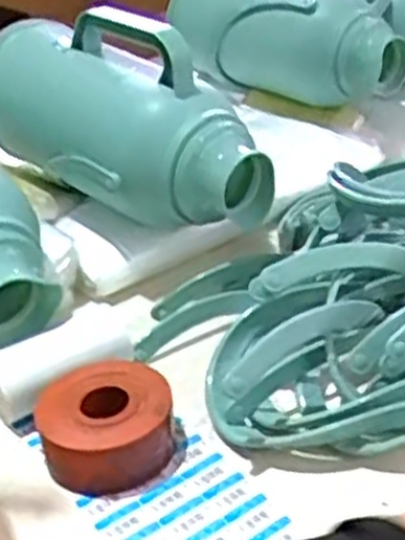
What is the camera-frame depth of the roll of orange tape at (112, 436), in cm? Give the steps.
Edge pixels: (34, 424), (172, 424)
Actual size across the view ≈ 10.5 cm
Size in the image = 172 − 34 = 138 px
Focal length ≈ 840 px
Depth = focal length × actual size ÷ size in the image = 840 × 10.5 ÷ 138 = 63.9 cm
